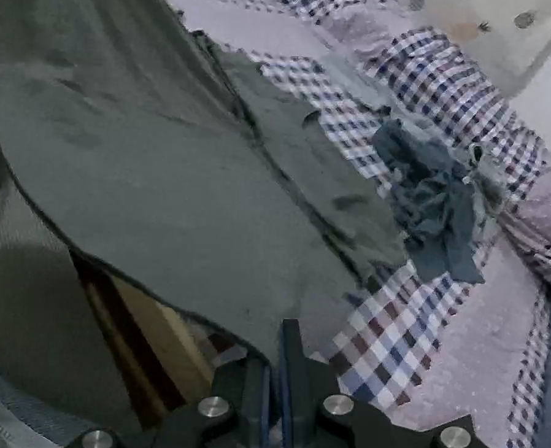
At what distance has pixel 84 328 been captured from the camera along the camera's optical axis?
1.027ft

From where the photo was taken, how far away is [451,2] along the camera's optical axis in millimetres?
1293

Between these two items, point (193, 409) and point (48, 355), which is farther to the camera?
point (48, 355)

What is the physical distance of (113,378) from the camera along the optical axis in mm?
302

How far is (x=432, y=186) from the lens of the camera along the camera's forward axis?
0.718 metres

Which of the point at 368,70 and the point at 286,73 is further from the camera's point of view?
the point at 368,70

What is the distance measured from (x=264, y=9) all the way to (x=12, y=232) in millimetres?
994

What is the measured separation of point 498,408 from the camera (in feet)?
1.800

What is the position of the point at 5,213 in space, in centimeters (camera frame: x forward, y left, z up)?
(32.3, 28.5, 1.2)

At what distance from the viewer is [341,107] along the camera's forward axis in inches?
34.00

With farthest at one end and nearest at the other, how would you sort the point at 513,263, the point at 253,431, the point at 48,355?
the point at 513,263
the point at 48,355
the point at 253,431

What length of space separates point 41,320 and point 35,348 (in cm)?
2.9

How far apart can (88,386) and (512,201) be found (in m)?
1.142

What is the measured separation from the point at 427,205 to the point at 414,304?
21.4 cm

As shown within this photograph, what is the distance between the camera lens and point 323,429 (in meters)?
0.075

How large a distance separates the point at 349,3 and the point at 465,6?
1.960 ft

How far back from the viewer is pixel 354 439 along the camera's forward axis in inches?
2.61

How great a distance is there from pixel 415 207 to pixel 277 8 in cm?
82.0

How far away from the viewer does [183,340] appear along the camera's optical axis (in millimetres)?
400

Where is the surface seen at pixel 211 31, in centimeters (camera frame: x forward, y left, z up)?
(75.4, 14.2, 42.9)

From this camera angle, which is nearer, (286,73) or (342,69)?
(286,73)

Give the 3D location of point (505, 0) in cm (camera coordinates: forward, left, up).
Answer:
(115.0, -96.2, 94.2)

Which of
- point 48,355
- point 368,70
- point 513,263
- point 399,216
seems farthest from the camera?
point 368,70
